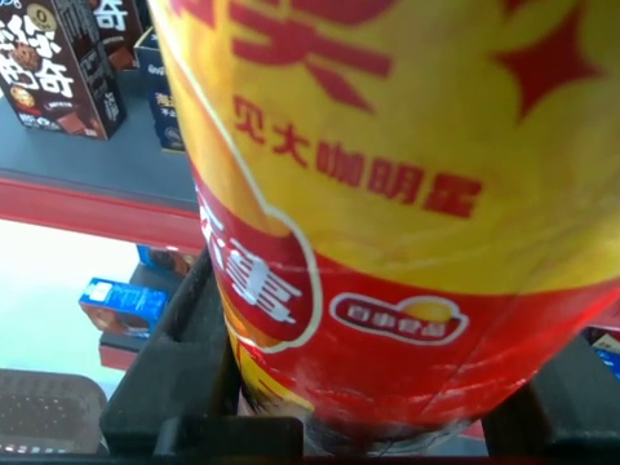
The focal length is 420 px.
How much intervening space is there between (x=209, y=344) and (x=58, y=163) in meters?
0.36

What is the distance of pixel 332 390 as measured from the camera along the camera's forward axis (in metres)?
0.07

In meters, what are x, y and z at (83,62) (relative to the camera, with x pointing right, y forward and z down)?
(-0.177, 0.339, -0.133)

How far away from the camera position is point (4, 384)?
0.32 metres

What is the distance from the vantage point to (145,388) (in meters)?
0.07

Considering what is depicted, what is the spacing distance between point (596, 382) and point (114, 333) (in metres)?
0.77

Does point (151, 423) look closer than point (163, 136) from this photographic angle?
Yes

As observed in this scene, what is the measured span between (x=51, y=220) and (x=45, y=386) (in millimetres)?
141

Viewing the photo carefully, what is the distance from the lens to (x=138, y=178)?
36.9 centimetres

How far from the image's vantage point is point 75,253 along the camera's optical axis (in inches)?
52.82

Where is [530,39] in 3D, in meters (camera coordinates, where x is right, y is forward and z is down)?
(0.016, 0.031, -0.014)

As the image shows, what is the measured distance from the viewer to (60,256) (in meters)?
1.33

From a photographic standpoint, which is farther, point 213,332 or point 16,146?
point 16,146

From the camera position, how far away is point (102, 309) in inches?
26.31

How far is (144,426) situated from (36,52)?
0.36 meters

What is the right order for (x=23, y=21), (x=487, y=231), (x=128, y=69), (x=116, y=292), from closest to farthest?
(x=487, y=231)
(x=23, y=21)
(x=128, y=69)
(x=116, y=292)

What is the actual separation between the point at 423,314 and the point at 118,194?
0.35 metres

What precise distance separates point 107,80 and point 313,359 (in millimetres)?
387

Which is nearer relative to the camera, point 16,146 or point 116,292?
point 16,146

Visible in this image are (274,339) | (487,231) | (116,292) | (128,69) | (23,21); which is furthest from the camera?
(116,292)

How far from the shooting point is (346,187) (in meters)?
0.04

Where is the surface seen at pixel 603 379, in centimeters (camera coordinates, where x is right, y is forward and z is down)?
(5.2, 7.5, 2.6)

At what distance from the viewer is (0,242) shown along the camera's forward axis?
1.34 metres
